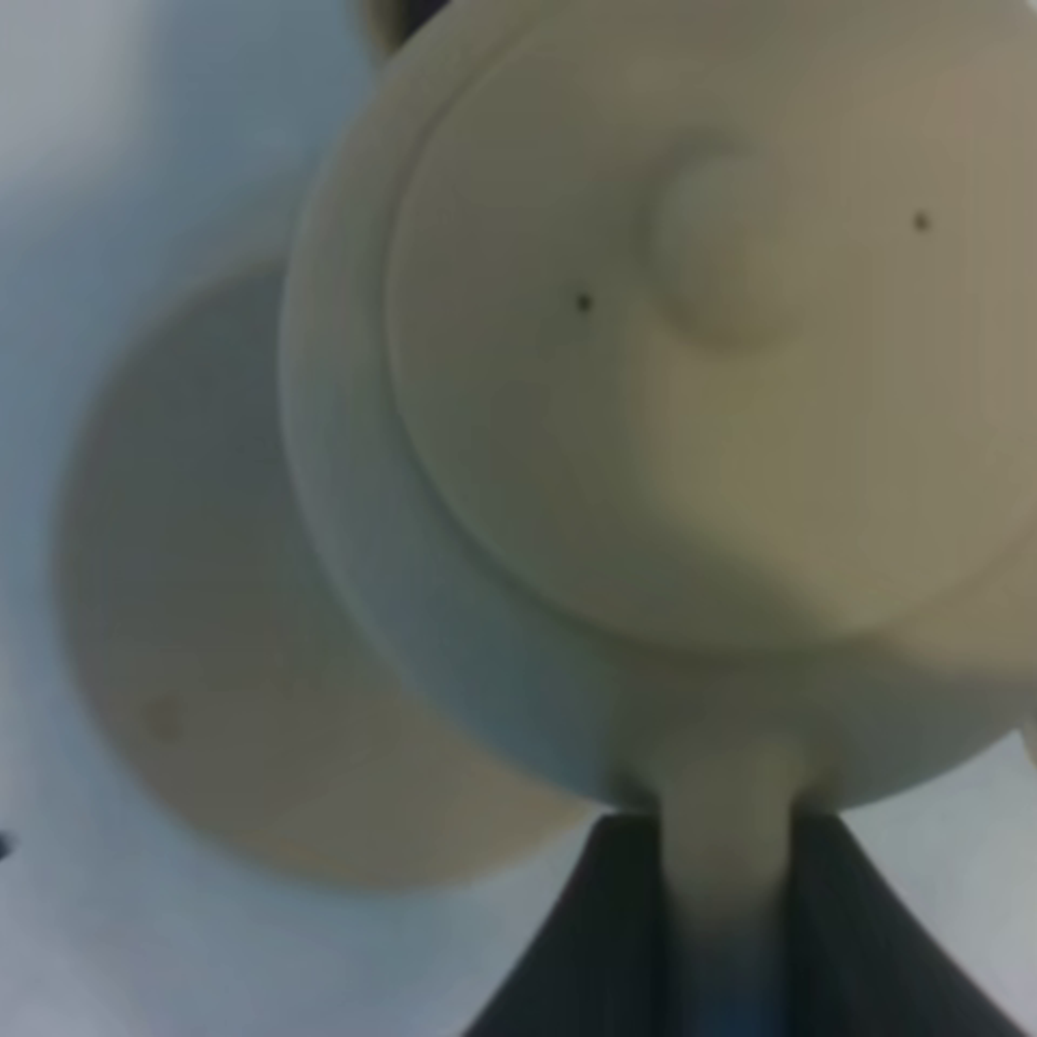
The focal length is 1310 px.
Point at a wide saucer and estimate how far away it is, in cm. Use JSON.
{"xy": [193, 651], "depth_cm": 22.7}
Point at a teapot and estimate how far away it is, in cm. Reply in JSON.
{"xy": [744, 389], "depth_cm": 10.4}
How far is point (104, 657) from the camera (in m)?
0.229
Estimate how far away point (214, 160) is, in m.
0.225
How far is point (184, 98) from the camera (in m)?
0.224
